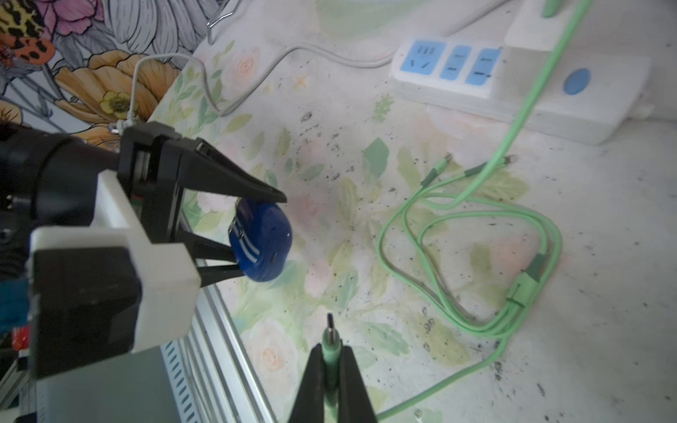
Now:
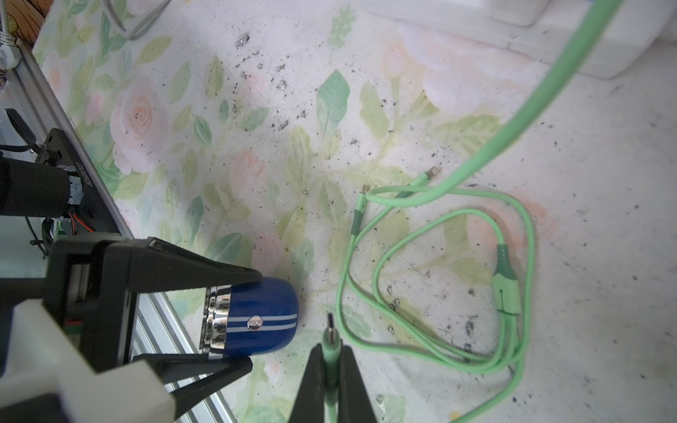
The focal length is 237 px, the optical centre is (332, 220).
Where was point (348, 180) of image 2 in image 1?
[388, 219]
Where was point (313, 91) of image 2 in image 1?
[360, 152]
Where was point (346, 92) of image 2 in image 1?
[386, 153]
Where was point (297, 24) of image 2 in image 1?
[348, 106]
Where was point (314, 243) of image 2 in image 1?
[359, 269]
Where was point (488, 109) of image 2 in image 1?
[501, 166]
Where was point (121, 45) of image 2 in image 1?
[213, 120]
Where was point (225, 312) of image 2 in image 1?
moved
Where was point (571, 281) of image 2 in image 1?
[587, 307]
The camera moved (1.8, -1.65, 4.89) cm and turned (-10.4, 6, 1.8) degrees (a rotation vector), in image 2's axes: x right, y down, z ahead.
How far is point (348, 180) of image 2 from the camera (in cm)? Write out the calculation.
In image 1: (388, 219)
Lens distortion: small
Corrected for the turn = (388, 219) rotated by (10.4, -6, -1.8) degrees = (362, 174)
Parallax in x = 362 - 348 = 14 px
Pixels from centre = 362 - 332 = 30 px
Depth = (focal length * move right - pixels from centre * move ahead) / parallax = (237 * 1.8 - 30 * 4.89) / 14 = (426.6 - 146.7) / 14 = 279.9 / 14 = 20.0 cm
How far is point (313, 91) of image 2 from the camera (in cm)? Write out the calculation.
In image 1: (360, 152)
Lens distortion: small, but non-square pixels can throw off triangulation
Depth by eye ≈ 21.0 cm
